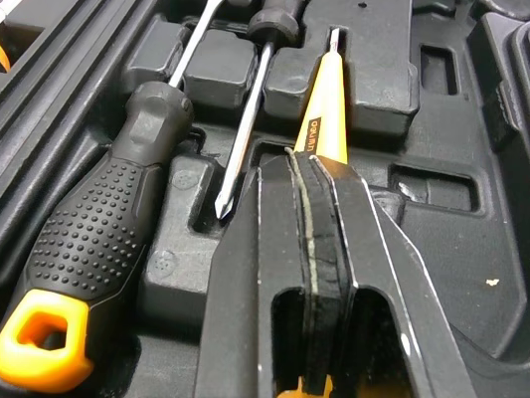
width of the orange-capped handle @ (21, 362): 1.7 centimetres
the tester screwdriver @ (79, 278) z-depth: 9.0 centimetres
